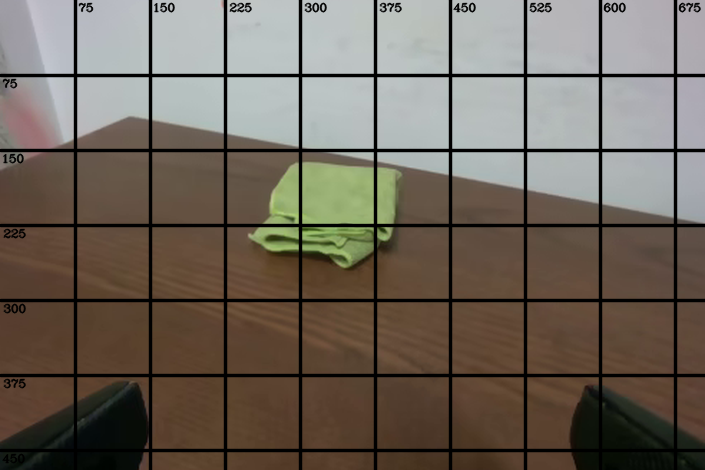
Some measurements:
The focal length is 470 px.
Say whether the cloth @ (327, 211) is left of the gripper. yes
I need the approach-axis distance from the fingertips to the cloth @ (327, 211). 0.344 m
